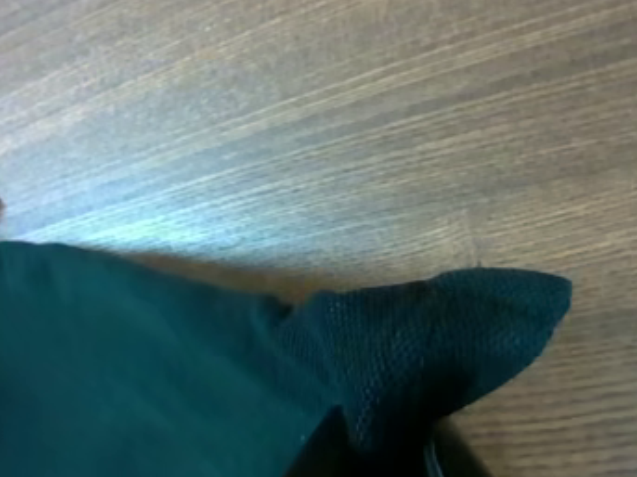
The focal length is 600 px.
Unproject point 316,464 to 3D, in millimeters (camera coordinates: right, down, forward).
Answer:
(0, 26, 71)

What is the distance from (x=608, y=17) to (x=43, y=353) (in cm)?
30.2

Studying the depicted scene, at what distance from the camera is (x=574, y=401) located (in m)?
0.202

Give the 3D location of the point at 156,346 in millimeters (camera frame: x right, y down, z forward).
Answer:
(-71, 48, 282)

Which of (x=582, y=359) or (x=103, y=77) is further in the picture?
(x=103, y=77)

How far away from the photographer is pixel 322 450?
0.247 feet

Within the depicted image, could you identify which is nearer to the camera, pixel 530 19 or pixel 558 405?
pixel 558 405

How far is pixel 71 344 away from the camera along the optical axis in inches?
12.21

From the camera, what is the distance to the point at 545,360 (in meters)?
0.209

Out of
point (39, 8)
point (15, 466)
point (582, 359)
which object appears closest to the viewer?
point (582, 359)

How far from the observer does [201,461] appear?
267 millimetres

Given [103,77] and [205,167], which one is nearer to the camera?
[205,167]

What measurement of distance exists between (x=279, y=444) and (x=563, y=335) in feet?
0.391

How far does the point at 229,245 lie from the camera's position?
0.925ft

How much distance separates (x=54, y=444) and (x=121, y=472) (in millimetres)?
44

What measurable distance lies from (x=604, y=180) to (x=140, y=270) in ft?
0.689

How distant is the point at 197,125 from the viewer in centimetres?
30.3

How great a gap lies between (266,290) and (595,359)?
0.450 ft

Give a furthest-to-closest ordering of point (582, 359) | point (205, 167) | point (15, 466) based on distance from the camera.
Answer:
point (15, 466) → point (205, 167) → point (582, 359)

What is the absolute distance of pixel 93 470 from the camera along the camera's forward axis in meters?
0.295

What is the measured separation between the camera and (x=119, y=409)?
0.292 meters

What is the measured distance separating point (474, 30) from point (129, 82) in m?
0.187

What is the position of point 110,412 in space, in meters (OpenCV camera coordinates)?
(-0.095, 0.081, 0.294)
